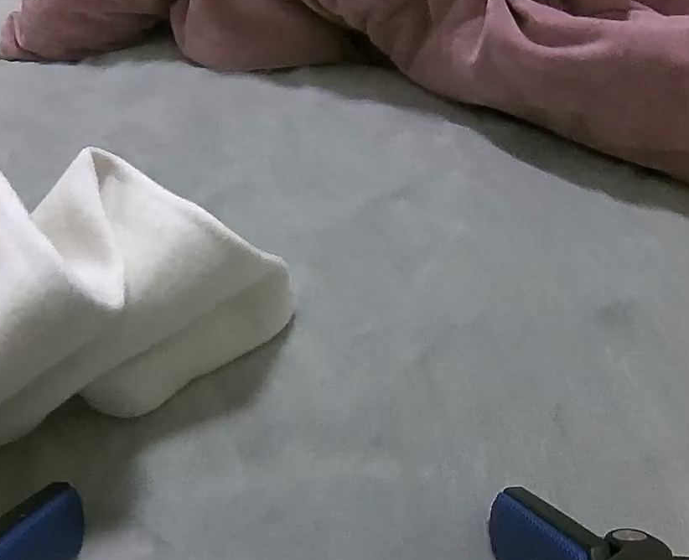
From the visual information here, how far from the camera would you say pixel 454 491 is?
14.7cm

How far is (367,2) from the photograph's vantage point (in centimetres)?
35.3

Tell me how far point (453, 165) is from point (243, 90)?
15.0 cm

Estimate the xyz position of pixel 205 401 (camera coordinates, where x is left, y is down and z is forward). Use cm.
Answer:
(3.7, 3.3, 16.4)

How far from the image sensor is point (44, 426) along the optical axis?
15.1 cm

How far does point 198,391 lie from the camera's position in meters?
0.17

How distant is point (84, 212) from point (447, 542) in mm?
117

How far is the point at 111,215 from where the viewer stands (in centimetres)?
14.2

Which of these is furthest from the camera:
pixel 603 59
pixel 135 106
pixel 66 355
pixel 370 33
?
pixel 370 33

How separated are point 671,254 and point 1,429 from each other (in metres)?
0.26

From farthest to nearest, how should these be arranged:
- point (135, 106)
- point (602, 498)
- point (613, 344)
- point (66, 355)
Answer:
1. point (135, 106)
2. point (613, 344)
3. point (602, 498)
4. point (66, 355)

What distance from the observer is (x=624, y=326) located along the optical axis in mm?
207

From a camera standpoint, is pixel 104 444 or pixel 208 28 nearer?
pixel 104 444

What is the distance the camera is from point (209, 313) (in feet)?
0.52

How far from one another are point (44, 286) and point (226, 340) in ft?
0.21

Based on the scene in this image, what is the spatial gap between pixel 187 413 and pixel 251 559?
0.156ft

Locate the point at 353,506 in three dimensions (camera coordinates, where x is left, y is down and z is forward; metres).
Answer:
(-0.003, 0.054, 0.142)

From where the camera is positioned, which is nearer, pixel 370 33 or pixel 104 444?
pixel 104 444

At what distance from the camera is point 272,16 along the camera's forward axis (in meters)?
0.38

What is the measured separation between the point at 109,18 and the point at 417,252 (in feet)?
1.16

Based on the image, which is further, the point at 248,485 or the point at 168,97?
the point at 168,97

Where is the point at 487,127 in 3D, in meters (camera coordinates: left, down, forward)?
(-0.081, -0.087, 0.340)

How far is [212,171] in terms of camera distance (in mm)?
277
